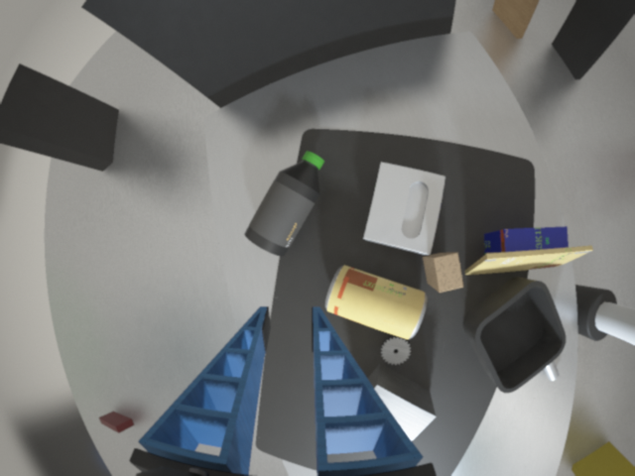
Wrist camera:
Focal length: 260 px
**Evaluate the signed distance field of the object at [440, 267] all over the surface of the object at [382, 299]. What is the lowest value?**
Approximately 11 mm.

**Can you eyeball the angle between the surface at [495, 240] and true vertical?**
Approximately 0°.

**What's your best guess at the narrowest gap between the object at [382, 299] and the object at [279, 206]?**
Approximately 78 mm.

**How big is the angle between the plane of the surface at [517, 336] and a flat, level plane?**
Approximately 0°.

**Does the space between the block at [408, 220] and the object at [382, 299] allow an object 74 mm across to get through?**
No.

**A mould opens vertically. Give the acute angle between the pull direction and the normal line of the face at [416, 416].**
Approximately 0°.

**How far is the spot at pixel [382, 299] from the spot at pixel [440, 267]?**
Approximately 81 mm.

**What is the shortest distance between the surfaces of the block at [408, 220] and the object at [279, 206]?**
Approximately 77 mm.

